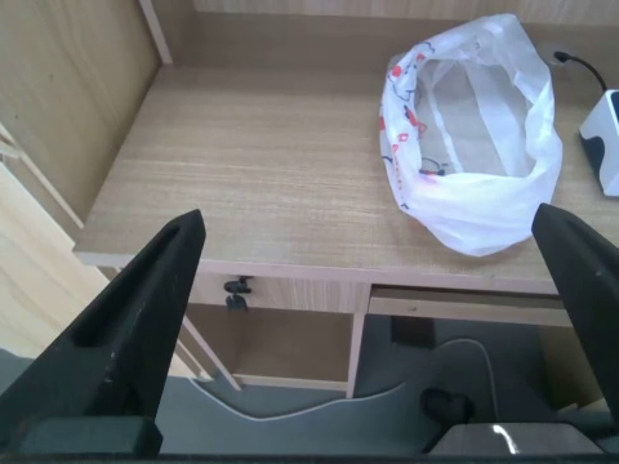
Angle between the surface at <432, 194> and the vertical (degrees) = 13
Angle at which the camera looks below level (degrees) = 56
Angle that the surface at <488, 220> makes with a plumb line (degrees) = 24
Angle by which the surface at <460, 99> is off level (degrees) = 3
